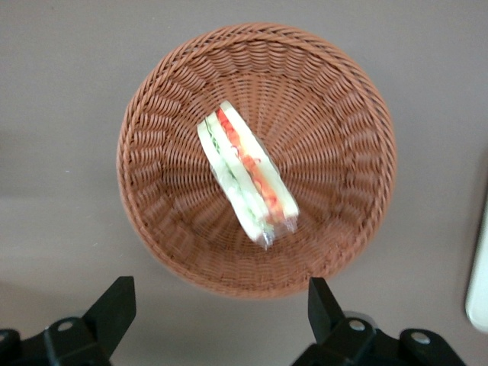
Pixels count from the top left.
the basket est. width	28.6 cm.
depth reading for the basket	33.5 cm.
